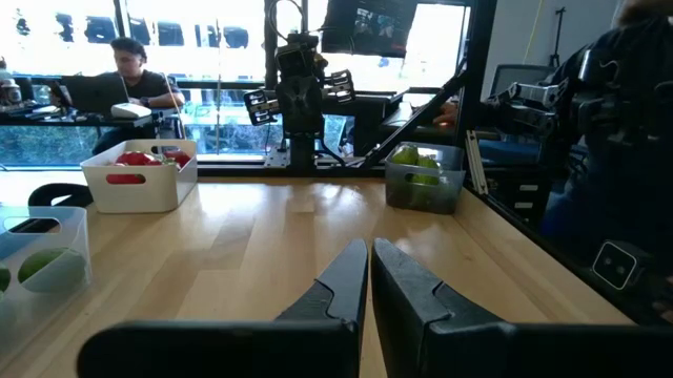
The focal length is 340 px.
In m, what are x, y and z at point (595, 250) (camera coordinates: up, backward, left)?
(-0.079, -0.455, -0.346)

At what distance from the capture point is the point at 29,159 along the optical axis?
3.153 m

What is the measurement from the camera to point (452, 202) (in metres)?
0.592

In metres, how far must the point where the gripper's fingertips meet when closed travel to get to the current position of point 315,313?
0.052

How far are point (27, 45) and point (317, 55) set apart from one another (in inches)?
150.58

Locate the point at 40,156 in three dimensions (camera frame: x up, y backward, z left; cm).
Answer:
(32.9, -313.9, 279.0)

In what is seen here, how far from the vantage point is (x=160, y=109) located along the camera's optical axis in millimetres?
2542

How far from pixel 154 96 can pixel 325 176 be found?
2364 millimetres

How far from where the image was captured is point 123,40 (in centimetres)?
234.8

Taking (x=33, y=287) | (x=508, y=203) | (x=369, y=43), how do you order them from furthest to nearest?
(x=369, y=43) > (x=508, y=203) > (x=33, y=287)

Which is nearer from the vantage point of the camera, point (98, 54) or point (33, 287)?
point (33, 287)

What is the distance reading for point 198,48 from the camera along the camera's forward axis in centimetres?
324.7

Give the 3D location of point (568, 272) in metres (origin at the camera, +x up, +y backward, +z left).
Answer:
(-0.105, -0.441, -0.299)

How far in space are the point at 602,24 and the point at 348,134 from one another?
352.8 cm

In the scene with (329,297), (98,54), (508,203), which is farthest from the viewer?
(98,54)

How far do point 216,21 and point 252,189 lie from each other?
10.126 feet

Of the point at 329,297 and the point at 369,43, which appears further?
the point at 369,43

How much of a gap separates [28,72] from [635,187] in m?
3.936

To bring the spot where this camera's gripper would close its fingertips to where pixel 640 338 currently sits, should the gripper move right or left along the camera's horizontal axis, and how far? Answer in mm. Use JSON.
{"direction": "right", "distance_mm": 20}

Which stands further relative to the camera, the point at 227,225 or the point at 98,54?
the point at 98,54

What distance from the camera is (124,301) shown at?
0.356 meters

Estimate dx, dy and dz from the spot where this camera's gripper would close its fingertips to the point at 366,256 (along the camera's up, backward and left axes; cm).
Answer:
(0.2, 2.2, 0.3)

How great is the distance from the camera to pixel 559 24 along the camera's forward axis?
3206 mm

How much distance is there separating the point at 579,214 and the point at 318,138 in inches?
19.77

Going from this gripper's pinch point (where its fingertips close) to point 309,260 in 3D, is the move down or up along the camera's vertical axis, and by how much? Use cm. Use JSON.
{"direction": "down", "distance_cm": 7.1}

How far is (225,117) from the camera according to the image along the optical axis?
3.382 meters

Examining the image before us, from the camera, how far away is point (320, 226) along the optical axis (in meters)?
0.547
